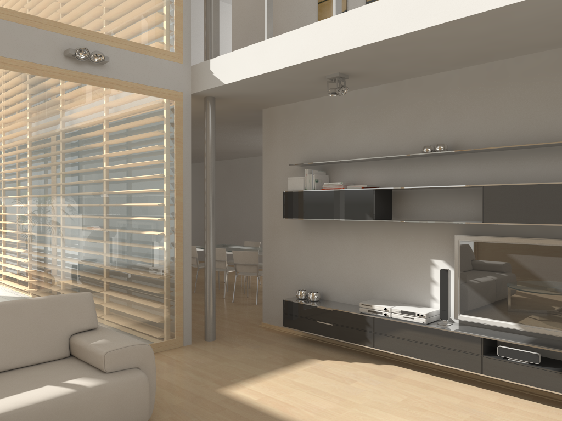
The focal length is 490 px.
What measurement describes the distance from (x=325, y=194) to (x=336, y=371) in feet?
5.63

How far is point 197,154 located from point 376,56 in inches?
306

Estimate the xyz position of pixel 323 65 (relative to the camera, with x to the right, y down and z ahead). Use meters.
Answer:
(0.37, -1.25, 4.18)

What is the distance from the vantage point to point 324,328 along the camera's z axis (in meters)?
4.98

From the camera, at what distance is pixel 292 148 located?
18.7 feet

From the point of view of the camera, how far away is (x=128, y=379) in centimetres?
307

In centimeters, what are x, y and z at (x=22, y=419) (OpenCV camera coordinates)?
(-138, 112, 259)

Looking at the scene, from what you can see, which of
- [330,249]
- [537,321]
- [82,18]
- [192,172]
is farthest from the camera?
[192,172]

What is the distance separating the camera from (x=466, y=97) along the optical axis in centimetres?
423

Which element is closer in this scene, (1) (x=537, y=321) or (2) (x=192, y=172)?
(1) (x=537, y=321)

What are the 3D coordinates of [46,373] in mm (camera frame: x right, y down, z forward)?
(-1485, 1033, 3080)

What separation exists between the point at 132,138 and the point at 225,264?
3.58 m

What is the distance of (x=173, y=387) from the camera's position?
4001mm

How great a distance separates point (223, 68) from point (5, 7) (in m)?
1.90

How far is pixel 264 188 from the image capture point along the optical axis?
19.8 ft

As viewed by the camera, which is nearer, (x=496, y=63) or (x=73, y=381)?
(x=73, y=381)

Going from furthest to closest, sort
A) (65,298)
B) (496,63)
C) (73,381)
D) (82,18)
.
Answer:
1. (82,18)
2. (496,63)
3. (65,298)
4. (73,381)

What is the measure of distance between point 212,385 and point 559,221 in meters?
2.96

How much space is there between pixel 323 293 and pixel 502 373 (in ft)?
6.81

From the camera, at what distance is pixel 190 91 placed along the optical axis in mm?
5227

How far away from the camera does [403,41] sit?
3.57 meters

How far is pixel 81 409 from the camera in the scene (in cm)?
281

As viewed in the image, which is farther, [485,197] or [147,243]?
[147,243]
